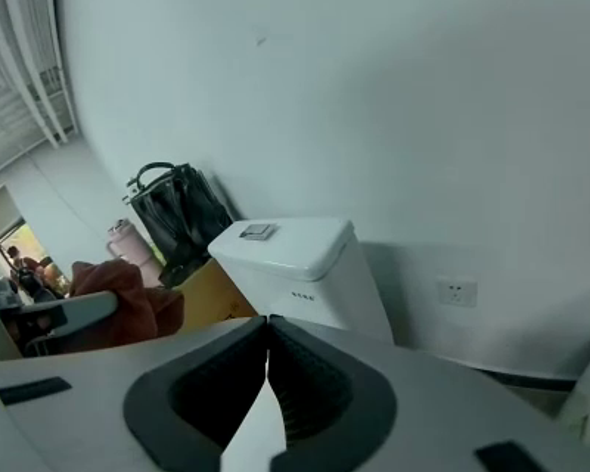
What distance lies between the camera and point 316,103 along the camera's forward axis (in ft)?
1.14

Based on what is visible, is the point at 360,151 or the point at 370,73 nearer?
the point at 370,73

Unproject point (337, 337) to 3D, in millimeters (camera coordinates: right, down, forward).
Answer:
(18, 43, 92)

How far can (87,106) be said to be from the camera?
131.4cm

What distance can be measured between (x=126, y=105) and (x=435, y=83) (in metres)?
1.26

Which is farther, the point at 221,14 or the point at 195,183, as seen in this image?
the point at 195,183

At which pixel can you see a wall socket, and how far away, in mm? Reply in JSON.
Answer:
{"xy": [456, 292], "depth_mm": 438}

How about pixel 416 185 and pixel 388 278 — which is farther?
pixel 388 278

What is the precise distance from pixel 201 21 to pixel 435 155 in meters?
0.54

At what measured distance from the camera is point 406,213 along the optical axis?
0.40m

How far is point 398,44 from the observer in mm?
219

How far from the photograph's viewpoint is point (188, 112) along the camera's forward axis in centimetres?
56.7

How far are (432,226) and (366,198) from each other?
0.439 feet

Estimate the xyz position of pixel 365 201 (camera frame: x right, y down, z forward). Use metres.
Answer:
(0.140, -0.067, 0.433)

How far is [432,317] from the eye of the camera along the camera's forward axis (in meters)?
0.53

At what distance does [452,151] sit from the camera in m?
0.28

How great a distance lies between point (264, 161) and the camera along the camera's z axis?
0.52 meters

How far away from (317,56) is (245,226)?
39.4cm
